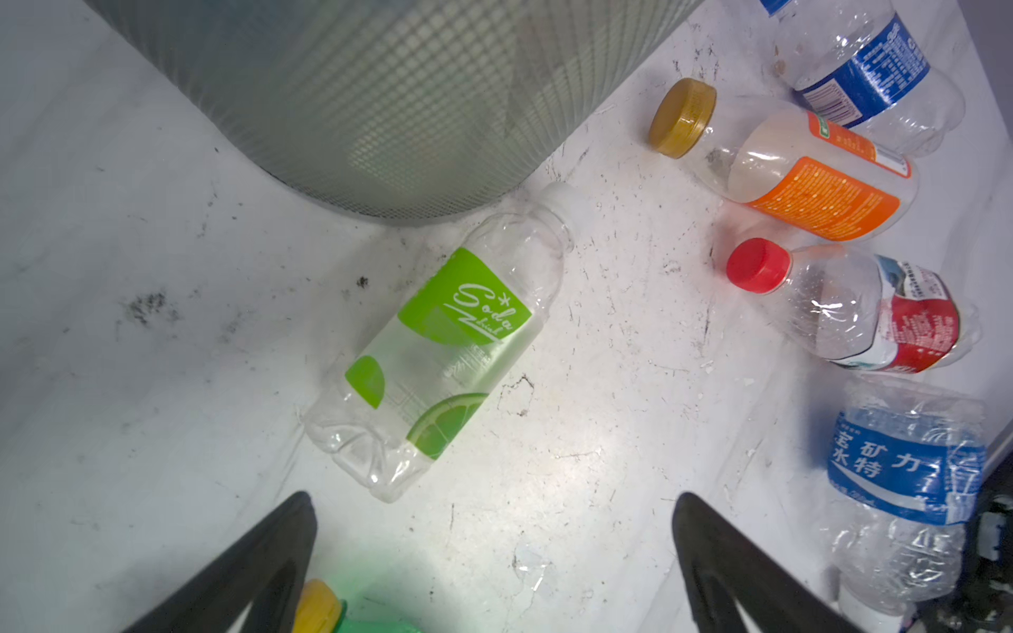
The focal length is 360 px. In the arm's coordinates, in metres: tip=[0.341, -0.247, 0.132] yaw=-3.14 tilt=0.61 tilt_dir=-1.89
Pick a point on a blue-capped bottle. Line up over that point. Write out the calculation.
Blue-capped bottle: pixel (849, 58)
Spot straight below the gripper: (451, 429)
Error right in the picture ≈ 0.256 m
Error up in the picture ≈ 0.222 m
Picture right, in the arm's axes = (cos(yaw), sin(yaw)) = (cos(-3.14), sin(-3.14)) = (-1.000, -0.002)
Picture up, in the arm's axes = (-sin(yaw), cos(yaw)) = (0.002, -1.000)
Move = error right × picture right + error up × picture up = 0.256 × (-1.000, -0.002) + 0.222 × (0.002, -1.000) = (-0.256, -0.223) m
New position = tip + move = (0.341, -0.247) + (-0.256, -0.223) = (0.085, -0.470) m
Length of the move = √((-0.256)² + (-0.223)²) = 0.340 m
Lined up already (within 0.02 m)? 0.340 ≥ 0.02, so no
